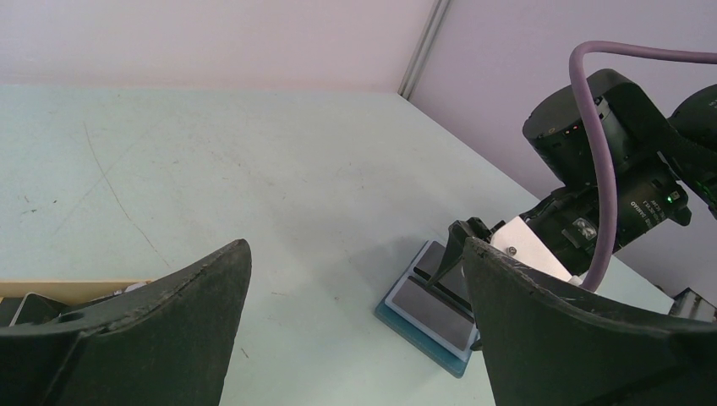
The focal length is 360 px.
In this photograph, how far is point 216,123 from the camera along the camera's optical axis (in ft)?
1.80

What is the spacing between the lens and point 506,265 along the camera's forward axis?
110mm

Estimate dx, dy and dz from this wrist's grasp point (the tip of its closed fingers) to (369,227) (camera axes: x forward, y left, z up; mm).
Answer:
(325, -13, -13)

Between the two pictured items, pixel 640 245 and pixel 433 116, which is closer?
pixel 640 245

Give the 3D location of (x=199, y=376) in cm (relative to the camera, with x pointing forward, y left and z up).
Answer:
(10.2, 4.6, -4.9)

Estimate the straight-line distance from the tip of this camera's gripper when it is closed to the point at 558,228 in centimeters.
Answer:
18.8

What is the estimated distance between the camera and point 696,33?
22.01 inches

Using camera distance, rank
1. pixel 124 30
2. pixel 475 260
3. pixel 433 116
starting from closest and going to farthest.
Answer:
pixel 475 260, pixel 124 30, pixel 433 116

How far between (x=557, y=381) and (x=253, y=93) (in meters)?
0.68

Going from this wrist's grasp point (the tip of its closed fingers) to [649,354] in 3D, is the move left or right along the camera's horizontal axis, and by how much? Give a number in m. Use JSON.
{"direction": "right", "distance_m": 0.045}

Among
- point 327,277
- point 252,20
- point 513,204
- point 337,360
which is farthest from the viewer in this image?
point 513,204

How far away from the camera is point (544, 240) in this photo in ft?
0.88

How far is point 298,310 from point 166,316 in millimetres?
270

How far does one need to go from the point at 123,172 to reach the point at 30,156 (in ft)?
0.28

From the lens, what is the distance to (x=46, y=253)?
30.6cm

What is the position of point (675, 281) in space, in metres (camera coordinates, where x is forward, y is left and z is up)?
(0.638, -0.560, -0.137)

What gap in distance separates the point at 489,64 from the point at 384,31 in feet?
0.80

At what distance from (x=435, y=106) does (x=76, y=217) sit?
782 millimetres

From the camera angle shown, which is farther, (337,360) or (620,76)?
(337,360)

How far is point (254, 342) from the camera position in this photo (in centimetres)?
30.6

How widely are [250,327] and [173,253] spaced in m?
0.11

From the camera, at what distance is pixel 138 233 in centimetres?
35.2

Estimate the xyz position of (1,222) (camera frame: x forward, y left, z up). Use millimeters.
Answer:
(315, 314, -16)

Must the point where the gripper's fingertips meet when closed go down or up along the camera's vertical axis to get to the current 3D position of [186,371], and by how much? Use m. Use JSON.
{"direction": "down", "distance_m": 0.026}

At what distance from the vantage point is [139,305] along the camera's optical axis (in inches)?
3.20

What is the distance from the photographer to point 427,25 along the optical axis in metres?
0.86
